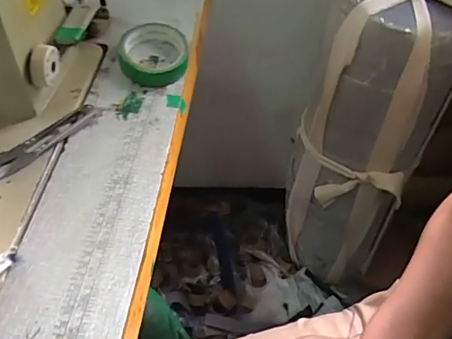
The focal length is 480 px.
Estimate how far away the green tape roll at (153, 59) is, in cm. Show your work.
Edge pixels: (117, 54), (189, 54)
Real size ≈ 8.4 cm
Size in pixels = 189 - 117 = 72 px
Distance from the camera = focal length * real size / size in pixels = 480 * 8.4 / 72 = 56.0 cm
